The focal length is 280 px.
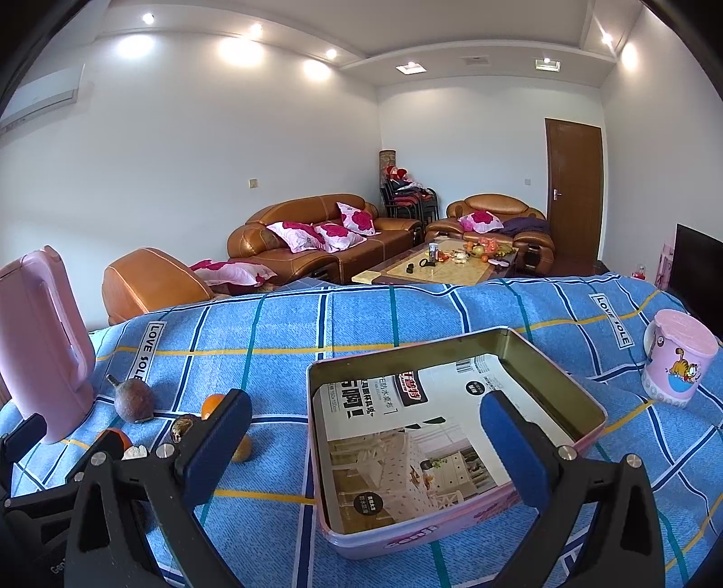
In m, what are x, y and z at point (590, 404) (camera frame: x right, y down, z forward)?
(0.165, 0.067, 0.144)

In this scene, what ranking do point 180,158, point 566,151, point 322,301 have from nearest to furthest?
point 322,301 < point 180,158 < point 566,151

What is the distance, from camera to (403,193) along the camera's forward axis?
3577mm

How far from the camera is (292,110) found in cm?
241.6

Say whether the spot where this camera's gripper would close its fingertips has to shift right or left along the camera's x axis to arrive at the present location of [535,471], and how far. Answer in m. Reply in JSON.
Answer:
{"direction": "right", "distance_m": 0.049}

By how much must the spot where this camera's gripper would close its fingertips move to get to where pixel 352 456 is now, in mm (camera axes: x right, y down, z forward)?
(-10, 72, 60)

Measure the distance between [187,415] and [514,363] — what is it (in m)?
0.317

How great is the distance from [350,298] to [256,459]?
0.648 feet

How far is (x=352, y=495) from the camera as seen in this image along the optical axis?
15.7 centimetres

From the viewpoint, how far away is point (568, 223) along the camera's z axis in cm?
300.0

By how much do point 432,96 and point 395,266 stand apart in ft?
11.613

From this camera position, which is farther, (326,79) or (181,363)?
(326,79)

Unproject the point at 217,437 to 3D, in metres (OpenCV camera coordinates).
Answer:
(-0.048, 0.041, 0.075)

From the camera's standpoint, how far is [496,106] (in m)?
2.857

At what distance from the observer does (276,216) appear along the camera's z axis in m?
2.346

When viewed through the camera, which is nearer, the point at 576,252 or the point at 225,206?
the point at 225,206

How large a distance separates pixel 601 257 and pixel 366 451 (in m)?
4.450

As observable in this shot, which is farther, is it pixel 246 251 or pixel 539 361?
pixel 246 251

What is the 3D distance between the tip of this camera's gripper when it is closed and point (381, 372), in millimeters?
122

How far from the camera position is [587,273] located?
2.660m

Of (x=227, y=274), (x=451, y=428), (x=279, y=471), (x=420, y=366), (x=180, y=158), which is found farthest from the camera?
(x=180, y=158)

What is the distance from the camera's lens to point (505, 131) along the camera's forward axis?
297.0 cm

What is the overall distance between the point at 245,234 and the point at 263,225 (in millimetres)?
177

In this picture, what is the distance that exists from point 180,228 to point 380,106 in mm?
3738

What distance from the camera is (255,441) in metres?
0.202

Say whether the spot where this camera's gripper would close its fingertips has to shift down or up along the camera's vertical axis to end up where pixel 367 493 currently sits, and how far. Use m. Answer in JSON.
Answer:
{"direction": "down", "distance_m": 0.086}

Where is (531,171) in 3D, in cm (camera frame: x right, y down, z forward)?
(234.2, -196.9, 301.6)
